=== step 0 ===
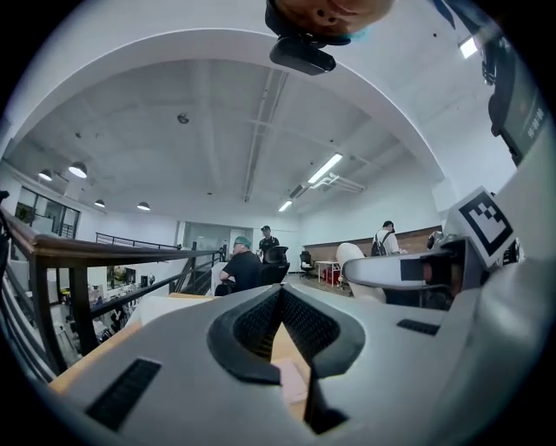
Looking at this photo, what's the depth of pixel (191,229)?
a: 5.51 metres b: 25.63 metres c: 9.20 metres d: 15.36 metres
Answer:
a
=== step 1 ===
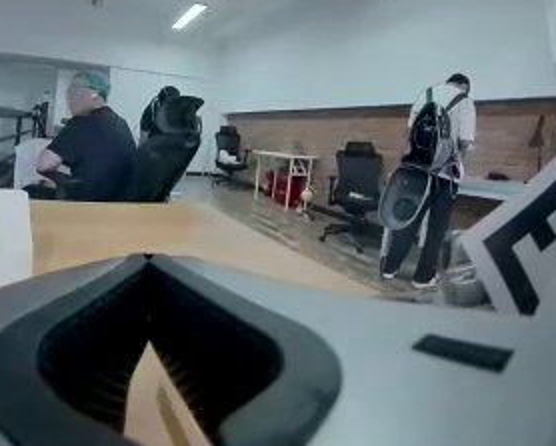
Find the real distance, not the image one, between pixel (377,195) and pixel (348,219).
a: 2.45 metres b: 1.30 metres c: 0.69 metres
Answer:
c
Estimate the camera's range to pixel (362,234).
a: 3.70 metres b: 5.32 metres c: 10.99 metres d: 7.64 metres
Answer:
a
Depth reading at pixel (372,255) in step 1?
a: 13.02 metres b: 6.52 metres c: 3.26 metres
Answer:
c
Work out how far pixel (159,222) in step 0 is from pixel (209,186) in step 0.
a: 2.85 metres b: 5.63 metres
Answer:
a
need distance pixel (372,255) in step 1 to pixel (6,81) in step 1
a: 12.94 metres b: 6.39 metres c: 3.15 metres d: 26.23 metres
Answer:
b
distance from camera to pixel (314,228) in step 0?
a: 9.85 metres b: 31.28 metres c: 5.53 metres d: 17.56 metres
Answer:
c
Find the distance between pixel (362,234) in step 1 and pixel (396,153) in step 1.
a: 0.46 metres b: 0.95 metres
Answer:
b
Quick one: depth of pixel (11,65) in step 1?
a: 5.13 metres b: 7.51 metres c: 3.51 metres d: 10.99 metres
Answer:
c
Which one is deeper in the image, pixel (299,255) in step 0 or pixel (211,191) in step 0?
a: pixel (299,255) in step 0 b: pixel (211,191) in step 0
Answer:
a
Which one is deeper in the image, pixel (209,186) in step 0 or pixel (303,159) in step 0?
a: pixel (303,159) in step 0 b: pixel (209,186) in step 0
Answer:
b
